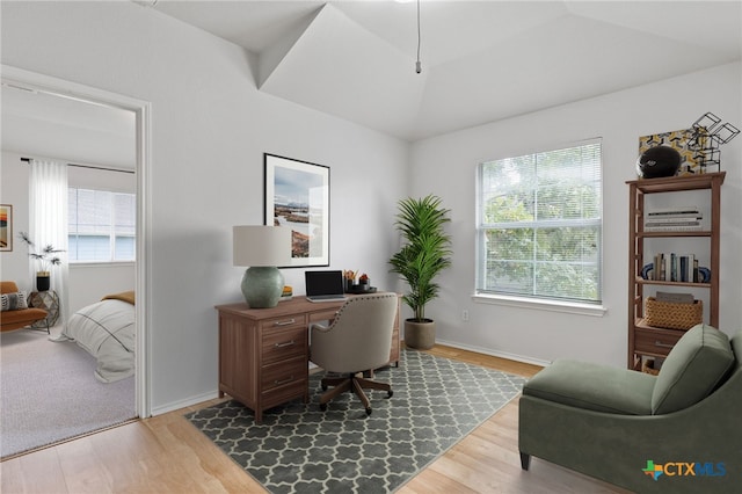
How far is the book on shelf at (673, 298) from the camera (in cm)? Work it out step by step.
Endpoints: (654, 297), (695, 300)
Physical size: about 30.5 cm
Size in the image = sqrt((695 - 654)^2 + (300 - 297)^2) = 41 px
Focal length: about 370 px
Distance from the camera = focal length * physical size / size in the image = 370 * 30.5 / 41 = 275.2 cm
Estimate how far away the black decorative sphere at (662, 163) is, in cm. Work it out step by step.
Endpoints: (637, 161), (681, 161)
Physical size: about 32.3 cm
Size in the image = 681 - 637 = 44 px
Distance from the camera = focal length * physical size / size in the image = 370 * 32.3 / 44 = 271.6 cm
